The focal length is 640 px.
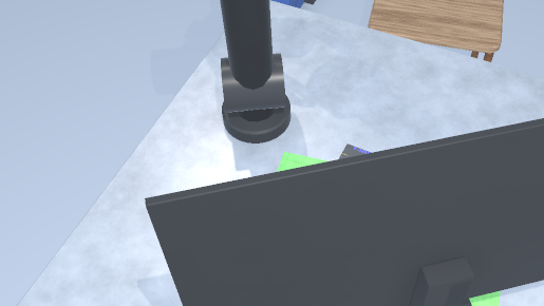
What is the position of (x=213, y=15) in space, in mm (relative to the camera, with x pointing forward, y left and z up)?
(2852, 257, 614)

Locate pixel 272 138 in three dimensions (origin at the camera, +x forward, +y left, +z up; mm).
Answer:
(1210, -1, 27)

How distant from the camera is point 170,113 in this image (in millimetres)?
1271

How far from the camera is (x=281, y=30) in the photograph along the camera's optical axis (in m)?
1.405

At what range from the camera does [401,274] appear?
0.741 m

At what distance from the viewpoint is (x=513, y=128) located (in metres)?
0.556

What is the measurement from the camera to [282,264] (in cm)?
65.6

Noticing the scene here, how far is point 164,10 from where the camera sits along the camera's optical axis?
2.887 m

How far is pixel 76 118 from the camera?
2.517 metres

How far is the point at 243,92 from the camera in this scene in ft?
3.701

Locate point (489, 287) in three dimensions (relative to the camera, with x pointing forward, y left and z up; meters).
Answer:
(0.834, -0.288, -0.178)

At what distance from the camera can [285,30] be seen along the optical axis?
140.4 cm
